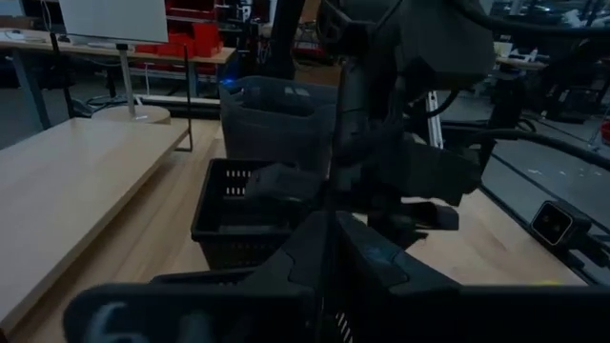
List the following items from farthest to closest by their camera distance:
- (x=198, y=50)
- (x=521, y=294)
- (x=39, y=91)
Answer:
(x=39, y=91), (x=198, y=50), (x=521, y=294)

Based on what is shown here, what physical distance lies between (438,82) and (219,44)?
98.91 inches

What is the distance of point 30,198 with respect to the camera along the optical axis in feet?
1.09

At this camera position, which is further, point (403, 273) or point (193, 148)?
point (193, 148)

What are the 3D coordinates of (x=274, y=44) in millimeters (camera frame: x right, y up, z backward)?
(-62, 248, -587)

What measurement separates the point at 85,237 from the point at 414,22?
1.084ft

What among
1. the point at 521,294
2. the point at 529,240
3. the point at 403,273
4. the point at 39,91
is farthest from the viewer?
the point at 39,91

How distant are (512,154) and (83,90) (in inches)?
186.25

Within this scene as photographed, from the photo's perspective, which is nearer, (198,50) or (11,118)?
(198,50)

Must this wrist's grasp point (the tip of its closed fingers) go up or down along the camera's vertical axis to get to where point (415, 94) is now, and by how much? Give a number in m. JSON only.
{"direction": "up", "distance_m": 0.070}

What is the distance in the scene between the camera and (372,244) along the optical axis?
0.08m

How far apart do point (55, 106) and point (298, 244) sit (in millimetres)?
4068

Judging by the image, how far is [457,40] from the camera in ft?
0.58

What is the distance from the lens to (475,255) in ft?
1.20

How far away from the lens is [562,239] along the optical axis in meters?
0.37

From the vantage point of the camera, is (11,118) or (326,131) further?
(11,118)

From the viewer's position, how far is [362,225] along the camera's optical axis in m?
0.09

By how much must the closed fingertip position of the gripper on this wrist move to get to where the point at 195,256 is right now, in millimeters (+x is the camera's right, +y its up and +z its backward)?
(-127, -67, -213)

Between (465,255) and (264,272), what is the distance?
366 millimetres

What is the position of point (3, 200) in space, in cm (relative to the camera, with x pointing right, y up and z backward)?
(-32.4, -2.8, -32.6)

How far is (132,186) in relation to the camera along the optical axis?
373 mm

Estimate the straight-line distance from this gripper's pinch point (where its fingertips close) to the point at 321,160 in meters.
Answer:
0.34

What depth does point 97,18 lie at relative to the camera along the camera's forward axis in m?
0.49

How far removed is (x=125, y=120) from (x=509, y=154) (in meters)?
3.55

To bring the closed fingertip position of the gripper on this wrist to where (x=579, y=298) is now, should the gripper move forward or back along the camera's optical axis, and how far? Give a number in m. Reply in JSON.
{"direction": "back", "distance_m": 0.075}

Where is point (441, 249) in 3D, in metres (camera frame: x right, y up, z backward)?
(0.163, -0.091, -0.372)

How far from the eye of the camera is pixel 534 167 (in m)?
2.93
